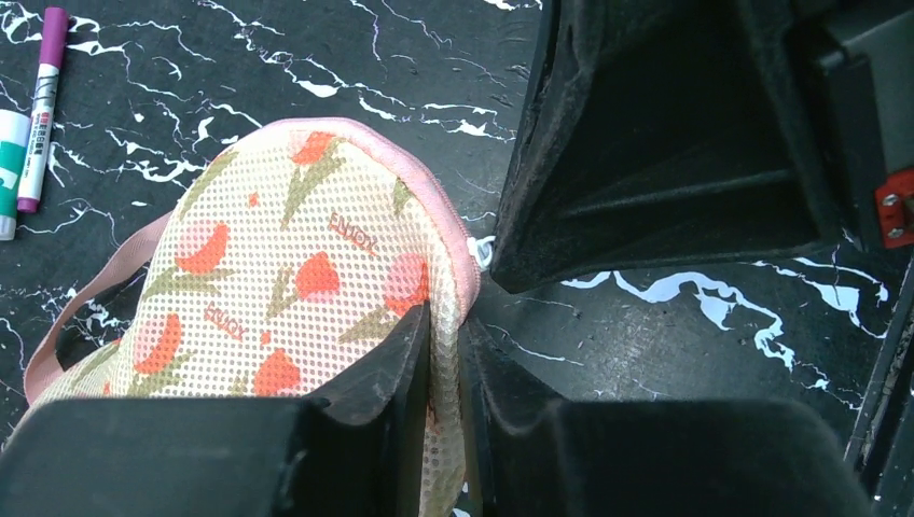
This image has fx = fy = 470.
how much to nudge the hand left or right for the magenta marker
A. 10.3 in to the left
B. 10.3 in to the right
A
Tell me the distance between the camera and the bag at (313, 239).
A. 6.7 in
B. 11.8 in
A
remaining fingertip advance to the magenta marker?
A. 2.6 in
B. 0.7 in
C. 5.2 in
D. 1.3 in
C
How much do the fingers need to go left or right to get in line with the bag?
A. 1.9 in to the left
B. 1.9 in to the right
A
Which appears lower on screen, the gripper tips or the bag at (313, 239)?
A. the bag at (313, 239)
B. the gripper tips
B
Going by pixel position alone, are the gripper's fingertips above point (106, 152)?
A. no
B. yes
A
